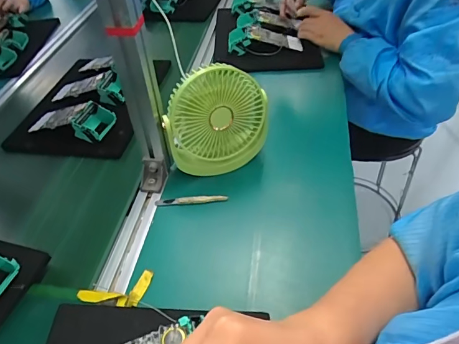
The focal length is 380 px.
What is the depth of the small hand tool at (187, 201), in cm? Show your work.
Edge pixels: (155, 203), (228, 197)
Real size across the line of sight ~ 11.3 cm
Size in pixels = sqrt((228 - 155)**2 + (203 - 197)**2) = 73 px
Depth = focal length * real size / size in pixels = 380 * 11.3 / 73 = 58.8 cm
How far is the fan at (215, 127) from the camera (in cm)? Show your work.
Edge pixels: (214, 63), (214, 176)
Real size across the line of sight ~ 17.5 cm
Size in pixels = 176 - 63 = 113 px
Depth = focal length * real size / size in pixels = 380 * 17.5 / 113 = 58.8 cm
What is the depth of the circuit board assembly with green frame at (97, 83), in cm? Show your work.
Edge pixels: (51, 101), (120, 82)
Real size across the line of sight ~ 14.9 cm
Size in pixels = sqrt((120 - 51)**2 + (101 - 82)**2) = 72 px
Depth = focal length * real size / size in pixels = 380 * 14.9 / 72 = 78.6 cm
